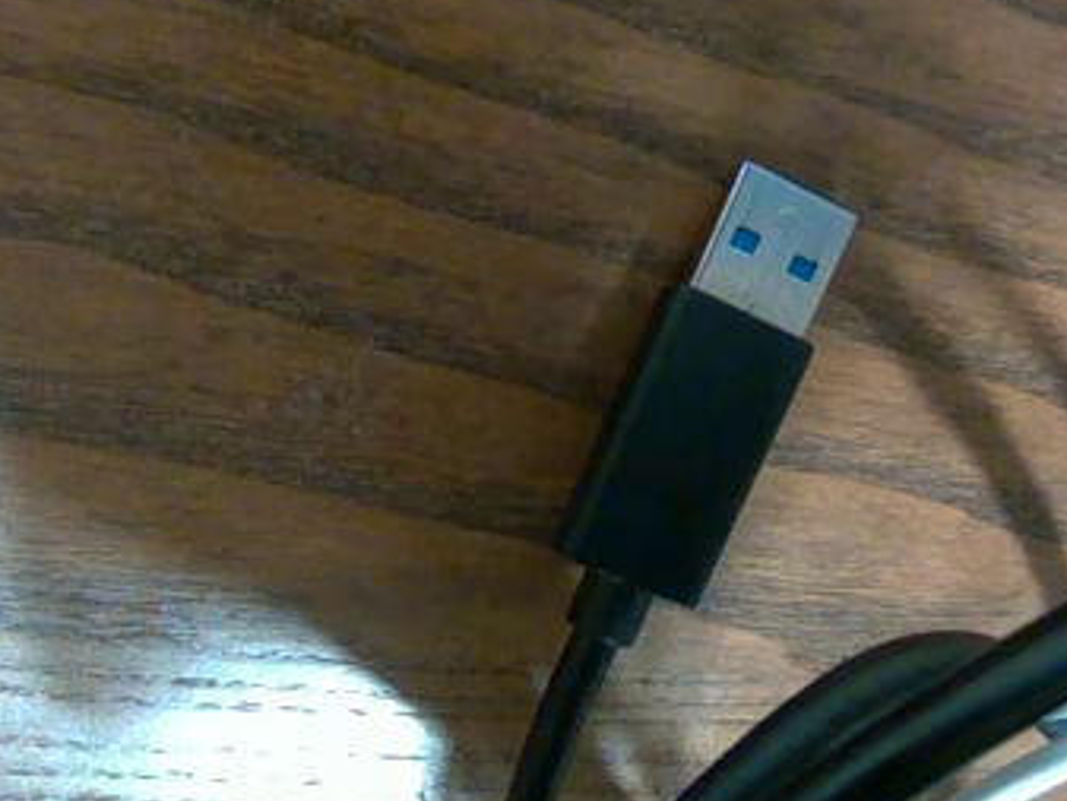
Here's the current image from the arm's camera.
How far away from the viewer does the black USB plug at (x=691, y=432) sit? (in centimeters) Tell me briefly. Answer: The black USB plug at (x=691, y=432) has a depth from the camera of 10.0 centimeters.
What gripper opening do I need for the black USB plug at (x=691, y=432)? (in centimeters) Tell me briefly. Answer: Width-wise, the black USB plug at (x=691, y=432) comes in at 1.5 centimeters.
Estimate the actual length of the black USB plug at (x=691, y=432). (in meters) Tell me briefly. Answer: Judging from the image, the black USB plug at (x=691, y=432) is about 0.041 meters long.
